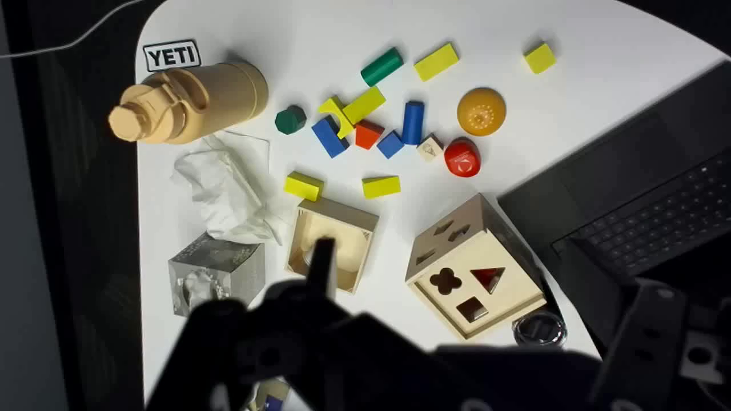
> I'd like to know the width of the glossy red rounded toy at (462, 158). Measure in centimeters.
Around 5.0 cm.
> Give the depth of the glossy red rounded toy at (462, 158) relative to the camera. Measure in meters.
Around 0.625 m.
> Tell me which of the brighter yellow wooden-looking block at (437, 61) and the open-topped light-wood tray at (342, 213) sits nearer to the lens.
The brighter yellow wooden-looking block.
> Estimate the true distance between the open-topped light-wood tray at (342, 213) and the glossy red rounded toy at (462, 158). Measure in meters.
Around 0.218 m.
